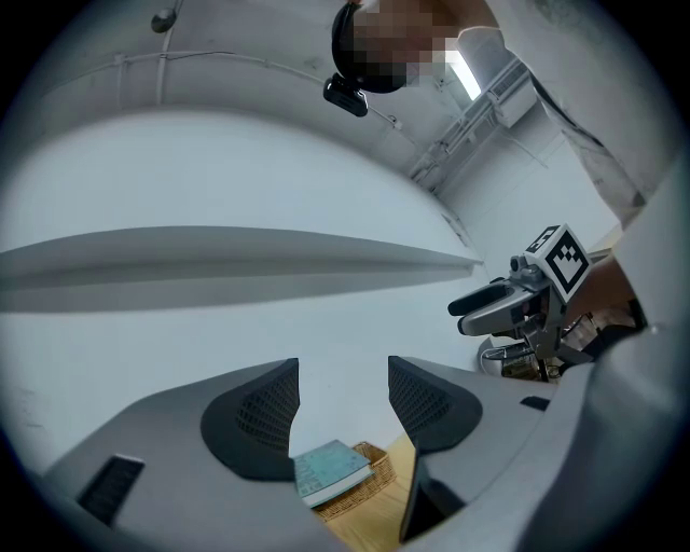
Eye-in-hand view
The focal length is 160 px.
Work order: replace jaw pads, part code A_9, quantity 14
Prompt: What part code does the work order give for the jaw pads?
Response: A_9

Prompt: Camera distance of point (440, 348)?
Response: 785 mm

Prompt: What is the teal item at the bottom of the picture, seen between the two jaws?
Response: A book

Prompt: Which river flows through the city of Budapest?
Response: The Danube

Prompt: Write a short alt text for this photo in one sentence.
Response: A fisheye view past two open gripper jaws in a white room, with a person leaning in from the upper right.

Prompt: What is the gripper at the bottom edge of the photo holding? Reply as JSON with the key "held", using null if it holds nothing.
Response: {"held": null}

